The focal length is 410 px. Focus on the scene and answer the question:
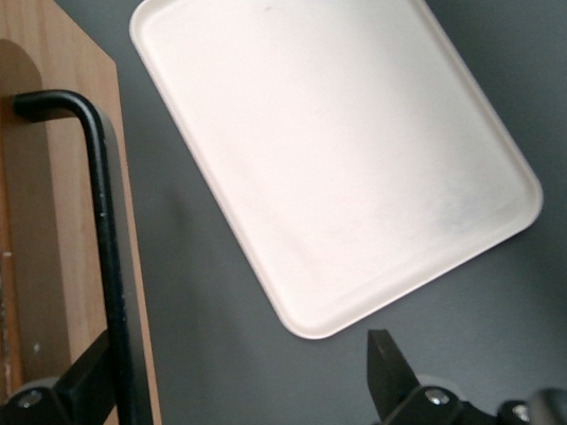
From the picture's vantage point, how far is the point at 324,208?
402 mm

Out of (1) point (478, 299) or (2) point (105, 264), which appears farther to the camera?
(1) point (478, 299)

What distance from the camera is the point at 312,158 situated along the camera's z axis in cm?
40.4

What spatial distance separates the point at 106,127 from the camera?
14.5 cm

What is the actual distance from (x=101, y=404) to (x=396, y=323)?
325mm

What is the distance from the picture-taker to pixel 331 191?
0.40 m

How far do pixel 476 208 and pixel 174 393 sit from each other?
345 mm

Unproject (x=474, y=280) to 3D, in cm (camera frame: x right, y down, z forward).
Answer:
(18.1, 6.4, 39.5)

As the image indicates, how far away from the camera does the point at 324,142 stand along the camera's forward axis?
40.4 centimetres

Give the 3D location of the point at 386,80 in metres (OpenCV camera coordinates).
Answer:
(0.102, -0.132, 0.404)

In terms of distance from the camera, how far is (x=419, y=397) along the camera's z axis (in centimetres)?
9.8

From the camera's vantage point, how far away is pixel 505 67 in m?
0.40

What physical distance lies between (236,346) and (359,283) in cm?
13.4

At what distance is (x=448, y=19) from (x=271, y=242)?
28.4cm

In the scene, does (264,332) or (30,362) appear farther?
(264,332)

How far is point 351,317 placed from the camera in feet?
1.31

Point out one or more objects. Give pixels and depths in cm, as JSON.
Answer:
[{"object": "black handle", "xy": [104, 250], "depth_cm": 13.2}]

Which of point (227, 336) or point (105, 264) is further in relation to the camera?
point (227, 336)
